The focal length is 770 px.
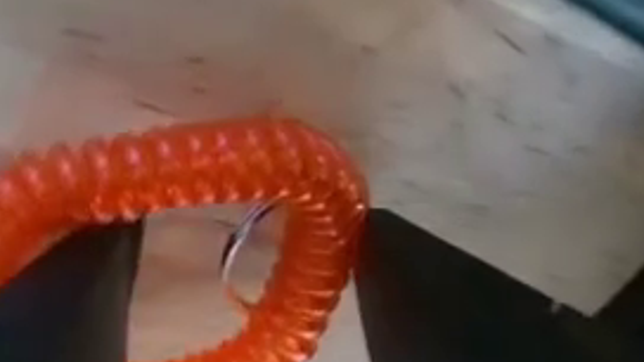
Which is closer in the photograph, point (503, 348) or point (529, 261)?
point (503, 348)

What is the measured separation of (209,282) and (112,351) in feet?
0.07

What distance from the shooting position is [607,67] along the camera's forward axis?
0.10 metres

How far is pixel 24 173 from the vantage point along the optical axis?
8.9 centimetres

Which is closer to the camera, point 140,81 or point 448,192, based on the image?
point 140,81

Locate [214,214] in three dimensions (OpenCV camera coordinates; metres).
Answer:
(-0.014, 0.004, 0.102)

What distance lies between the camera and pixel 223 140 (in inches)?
3.62

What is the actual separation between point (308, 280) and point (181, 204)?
2.3 centimetres

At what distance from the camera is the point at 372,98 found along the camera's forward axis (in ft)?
0.32

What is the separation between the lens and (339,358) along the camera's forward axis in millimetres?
129

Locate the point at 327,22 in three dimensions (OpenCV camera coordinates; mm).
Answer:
(0, -18, 89)

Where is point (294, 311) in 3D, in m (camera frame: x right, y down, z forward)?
(-0.004, 0.018, 0.109)

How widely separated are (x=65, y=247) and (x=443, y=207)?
0.05 metres

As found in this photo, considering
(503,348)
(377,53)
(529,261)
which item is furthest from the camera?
(529,261)

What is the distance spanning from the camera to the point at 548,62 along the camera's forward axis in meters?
0.10

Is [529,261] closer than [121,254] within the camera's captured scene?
No

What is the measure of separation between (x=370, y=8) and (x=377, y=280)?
0.03 meters

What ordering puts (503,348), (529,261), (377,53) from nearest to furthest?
(503,348)
(377,53)
(529,261)

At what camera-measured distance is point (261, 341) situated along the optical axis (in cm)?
11.1

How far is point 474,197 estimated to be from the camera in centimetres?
11.2

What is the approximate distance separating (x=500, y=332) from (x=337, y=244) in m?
0.03

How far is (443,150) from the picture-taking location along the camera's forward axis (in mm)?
105

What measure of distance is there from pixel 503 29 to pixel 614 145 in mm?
27
